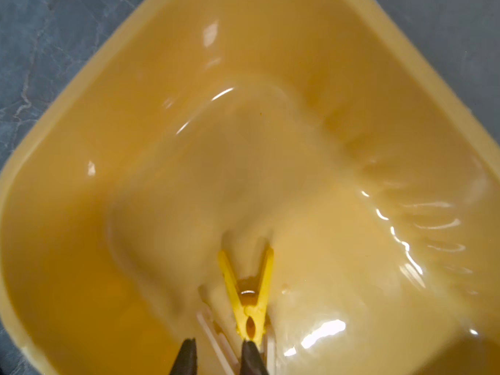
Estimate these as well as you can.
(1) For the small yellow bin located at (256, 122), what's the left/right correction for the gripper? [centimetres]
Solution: 1.8 to the right
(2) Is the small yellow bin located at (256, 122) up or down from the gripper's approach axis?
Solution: up
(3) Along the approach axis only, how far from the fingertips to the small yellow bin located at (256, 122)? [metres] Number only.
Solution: 0.084
